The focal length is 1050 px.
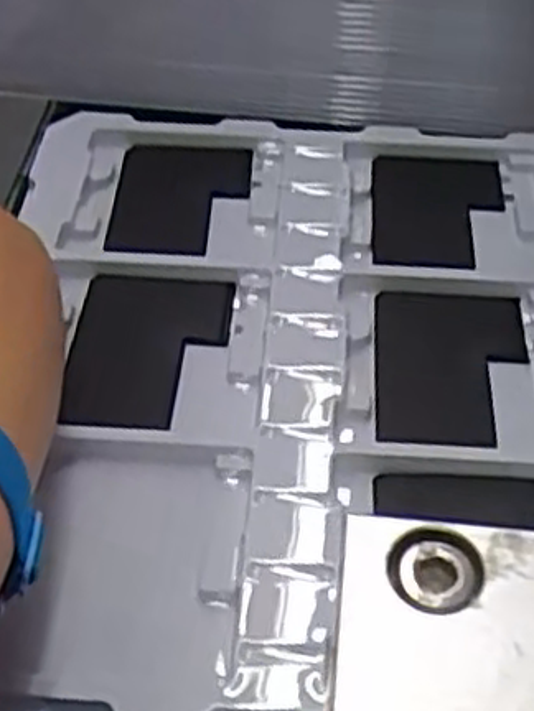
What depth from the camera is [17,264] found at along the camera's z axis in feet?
1.29

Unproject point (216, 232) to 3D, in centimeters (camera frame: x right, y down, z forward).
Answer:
(-2.4, -5.8, 49.3)

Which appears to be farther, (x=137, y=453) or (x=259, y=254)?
(x=259, y=254)

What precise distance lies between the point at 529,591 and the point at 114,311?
1.213 ft

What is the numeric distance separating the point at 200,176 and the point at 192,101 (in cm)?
10.3

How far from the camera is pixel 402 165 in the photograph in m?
0.53

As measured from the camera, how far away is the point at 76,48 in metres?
0.62

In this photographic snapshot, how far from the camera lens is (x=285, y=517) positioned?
378mm

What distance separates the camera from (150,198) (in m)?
0.51

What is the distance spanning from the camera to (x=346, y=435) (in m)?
0.41

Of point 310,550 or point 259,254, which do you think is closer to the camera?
point 310,550

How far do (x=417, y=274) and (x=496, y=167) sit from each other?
98mm

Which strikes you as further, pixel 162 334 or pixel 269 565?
pixel 162 334

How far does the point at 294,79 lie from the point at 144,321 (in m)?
0.20

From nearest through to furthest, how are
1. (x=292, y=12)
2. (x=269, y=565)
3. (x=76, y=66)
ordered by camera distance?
(x=269, y=565)
(x=292, y=12)
(x=76, y=66)

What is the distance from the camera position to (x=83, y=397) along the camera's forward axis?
0.41m

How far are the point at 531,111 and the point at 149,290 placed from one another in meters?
0.23

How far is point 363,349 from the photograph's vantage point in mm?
432

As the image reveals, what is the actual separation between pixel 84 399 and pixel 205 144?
18.4cm

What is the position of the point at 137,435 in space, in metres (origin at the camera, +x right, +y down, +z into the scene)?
(-0.049, 0.030, 0.405)

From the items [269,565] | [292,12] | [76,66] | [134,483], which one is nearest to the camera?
[269,565]

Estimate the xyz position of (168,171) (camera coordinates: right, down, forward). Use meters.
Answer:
(-0.049, -0.091, 0.522)

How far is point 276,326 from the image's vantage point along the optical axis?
0.44 m
